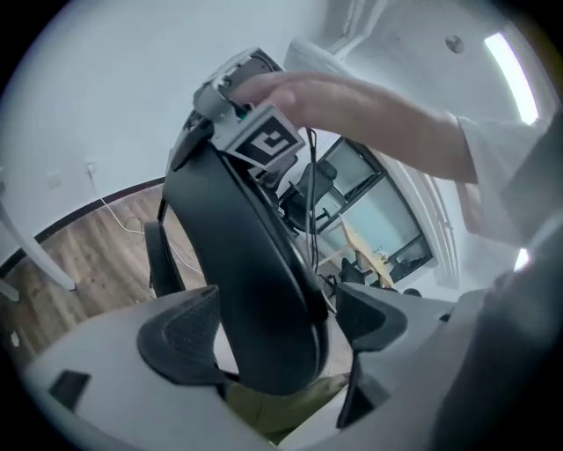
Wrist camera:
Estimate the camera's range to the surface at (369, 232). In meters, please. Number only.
2.386
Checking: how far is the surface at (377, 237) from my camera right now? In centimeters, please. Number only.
238.2
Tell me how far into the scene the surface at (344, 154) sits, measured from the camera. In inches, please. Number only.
78.2
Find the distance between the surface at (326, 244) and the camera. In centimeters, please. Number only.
270.2
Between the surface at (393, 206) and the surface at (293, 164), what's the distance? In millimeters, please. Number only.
2085
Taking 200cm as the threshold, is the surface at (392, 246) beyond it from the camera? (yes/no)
yes
